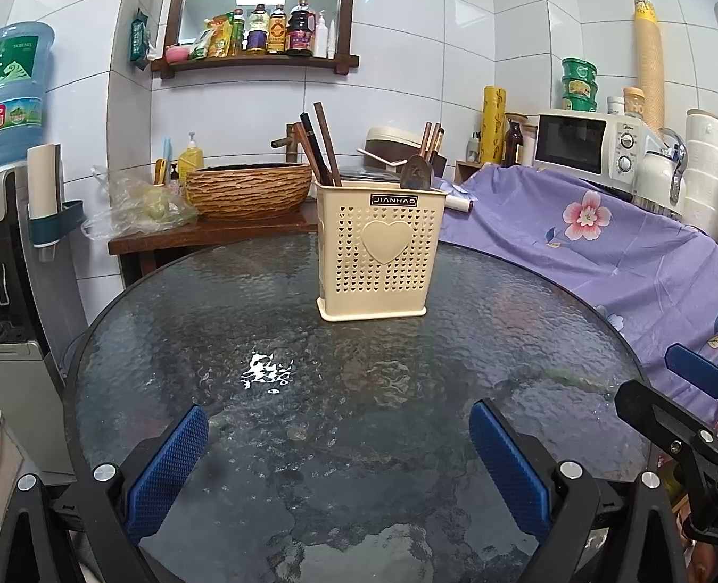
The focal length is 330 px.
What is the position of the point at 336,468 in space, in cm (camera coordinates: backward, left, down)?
(-19.8, 1.4, 11.9)

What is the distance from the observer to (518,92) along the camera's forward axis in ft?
3.671

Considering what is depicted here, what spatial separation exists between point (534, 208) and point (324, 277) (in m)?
0.869

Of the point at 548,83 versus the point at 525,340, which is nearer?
the point at 525,340

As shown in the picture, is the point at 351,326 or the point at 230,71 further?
the point at 230,71

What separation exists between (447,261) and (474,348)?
303mm

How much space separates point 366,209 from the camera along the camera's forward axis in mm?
331

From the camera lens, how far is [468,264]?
0.625m

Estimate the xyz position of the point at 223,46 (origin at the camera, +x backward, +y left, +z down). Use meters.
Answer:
(-0.825, 0.449, -0.868)

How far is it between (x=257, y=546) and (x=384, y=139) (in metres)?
1.129

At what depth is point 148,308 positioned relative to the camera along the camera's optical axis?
37.8 centimetres

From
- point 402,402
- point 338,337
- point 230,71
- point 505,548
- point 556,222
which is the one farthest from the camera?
point 230,71

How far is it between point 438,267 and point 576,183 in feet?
2.281

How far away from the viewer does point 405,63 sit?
112.0 cm

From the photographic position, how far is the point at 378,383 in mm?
286

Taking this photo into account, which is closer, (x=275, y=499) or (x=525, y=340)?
(x=275, y=499)

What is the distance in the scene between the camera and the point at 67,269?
65.3 cm

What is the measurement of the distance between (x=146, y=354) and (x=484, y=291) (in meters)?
0.483

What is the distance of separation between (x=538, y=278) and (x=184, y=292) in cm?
63.7

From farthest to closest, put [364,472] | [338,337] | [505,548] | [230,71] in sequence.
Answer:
[230,71] → [338,337] → [364,472] → [505,548]

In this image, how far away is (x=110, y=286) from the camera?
2.491 feet

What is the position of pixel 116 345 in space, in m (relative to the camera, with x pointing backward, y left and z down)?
(-0.292, 0.274, 0.058)

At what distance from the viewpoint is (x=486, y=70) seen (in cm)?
121.1
